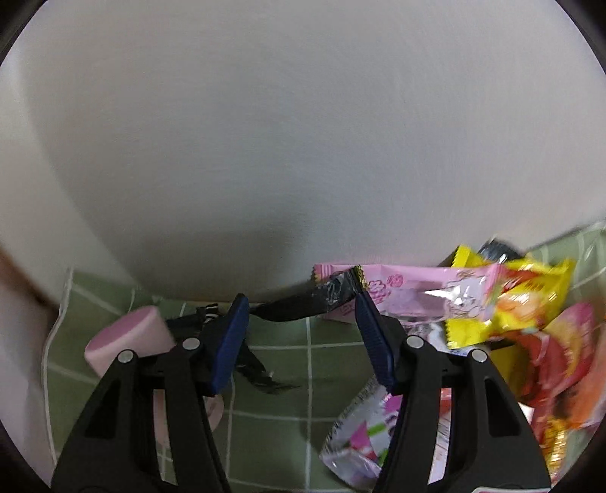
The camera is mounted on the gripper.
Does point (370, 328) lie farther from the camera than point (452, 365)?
yes
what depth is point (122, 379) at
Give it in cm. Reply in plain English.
Judging by eye, point (122, 379) is 5.5 cm from the camera.
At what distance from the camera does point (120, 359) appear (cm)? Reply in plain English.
Relative to the camera, point (120, 359) sits at a depth of 6.4 cm.
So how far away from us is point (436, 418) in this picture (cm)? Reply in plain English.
Relative to the camera, point (436, 418) sits at a depth of 4.3 cm.
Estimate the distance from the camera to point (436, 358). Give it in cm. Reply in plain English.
Point (436, 358) is at a depth of 7.2 cm.
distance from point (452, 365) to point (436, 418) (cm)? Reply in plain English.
Point (452, 365) and point (436, 418) sit about 3.4 cm from each other.
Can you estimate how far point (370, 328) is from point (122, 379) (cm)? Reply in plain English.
The 3D distance between point (122, 379) and point (370, 328) comes to 10.9 cm.
